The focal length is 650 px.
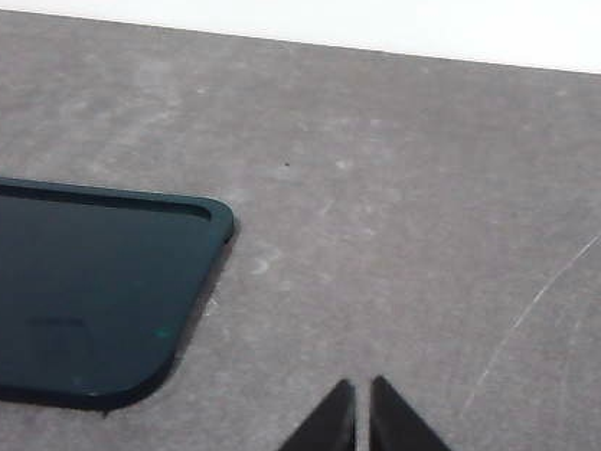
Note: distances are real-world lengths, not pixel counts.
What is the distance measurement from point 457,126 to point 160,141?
0.780 ft

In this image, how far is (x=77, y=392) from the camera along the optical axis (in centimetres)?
26.8

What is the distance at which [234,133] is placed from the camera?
1.651 ft

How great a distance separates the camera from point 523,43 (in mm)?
661

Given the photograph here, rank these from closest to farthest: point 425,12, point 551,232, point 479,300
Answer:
1. point 479,300
2. point 551,232
3. point 425,12

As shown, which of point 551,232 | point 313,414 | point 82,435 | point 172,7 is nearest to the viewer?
point 313,414

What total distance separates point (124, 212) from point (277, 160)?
4.75 inches

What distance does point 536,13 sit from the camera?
644mm

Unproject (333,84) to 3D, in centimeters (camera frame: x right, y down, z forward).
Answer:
(3.1, -13.1, 60.5)

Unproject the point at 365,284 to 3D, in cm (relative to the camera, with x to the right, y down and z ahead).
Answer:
(3.5, 3.2, 34.5)

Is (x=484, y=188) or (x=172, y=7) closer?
(x=484, y=188)

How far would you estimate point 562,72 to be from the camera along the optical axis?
0.670 m

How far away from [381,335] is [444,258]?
0.261 ft

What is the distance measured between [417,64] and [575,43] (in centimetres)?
16.3

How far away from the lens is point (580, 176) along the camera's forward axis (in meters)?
0.465

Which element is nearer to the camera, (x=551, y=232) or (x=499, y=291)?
(x=499, y=291)

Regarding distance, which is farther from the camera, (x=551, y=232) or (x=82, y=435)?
(x=551, y=232)

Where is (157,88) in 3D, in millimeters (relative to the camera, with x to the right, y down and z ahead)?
(-121, -116, 572)

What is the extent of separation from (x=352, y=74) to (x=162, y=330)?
400 mm

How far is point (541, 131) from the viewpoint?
1.753 ft

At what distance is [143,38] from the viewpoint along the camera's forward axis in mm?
689

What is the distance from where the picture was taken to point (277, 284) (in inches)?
13.52

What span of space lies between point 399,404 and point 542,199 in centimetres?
36.1
